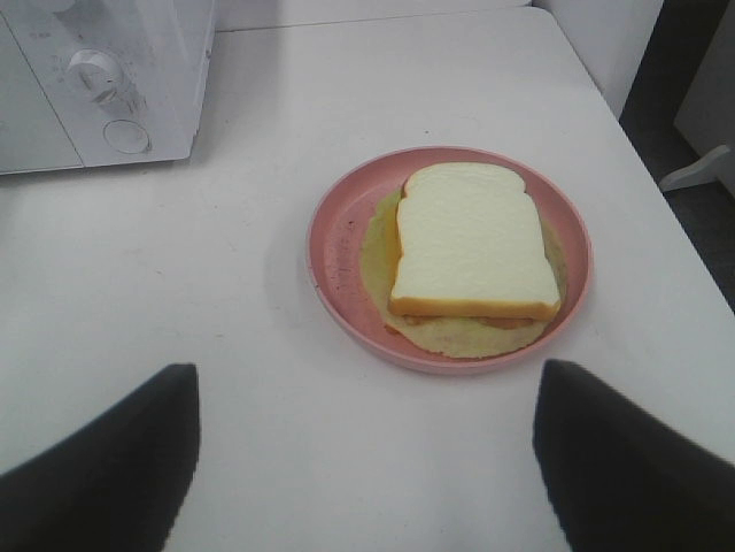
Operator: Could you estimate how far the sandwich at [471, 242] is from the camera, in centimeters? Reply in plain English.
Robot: The z-distance from the camera to the sandwich at [471, 242] is 39.4 cm.
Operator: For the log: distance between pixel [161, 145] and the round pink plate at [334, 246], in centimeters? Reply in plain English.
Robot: The segment joining pixel [161, 145] and the round pink plate at [334, 246] has a length of 18.3 cm.
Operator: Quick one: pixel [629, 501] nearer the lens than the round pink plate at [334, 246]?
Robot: yes
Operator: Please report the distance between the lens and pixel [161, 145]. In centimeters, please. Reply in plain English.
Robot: Pixel [161, 145] is at a depth of 49.9 cm.
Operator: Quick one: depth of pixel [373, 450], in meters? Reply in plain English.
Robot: In camera coordinates, pixel [373, 450] has a depth of 0.356 m.
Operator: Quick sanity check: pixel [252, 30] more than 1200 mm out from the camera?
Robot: no
